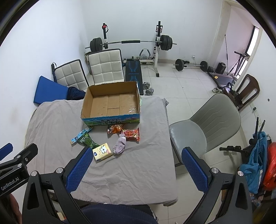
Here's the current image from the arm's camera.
Input: In the actual world, point (74, 43) is how far from the grey-clothed table at (55, 120)? Answer in centimeters. Roughly is fine. Spell it out.
Output: One hundred forty centimetres
Input: which one closer to camera, the grey chair at (207, 127) or the barbell rack at (157, 42)?
Output: The grey chair
Input: Which one's further back, point (136, 163) or the orange snack bag at (115, 128)?
Output: The orange snack bag at (115, 128)
Input: Give me the depth of point (152, 60). Answer in centimeters. Roughly is fine. Spell it out.
Output: Two hundred four centimetres
Input: Guess how far point (123, 100) is from the lens. Answer in centimeters. Roughly is fine. Spell it out.
Output: Seventy centimetres
Input: What's nearer the camera in this picture, point (139, 66) or the lilac sock at (120, 145)?
Output: The lilac sock at (120, 145)
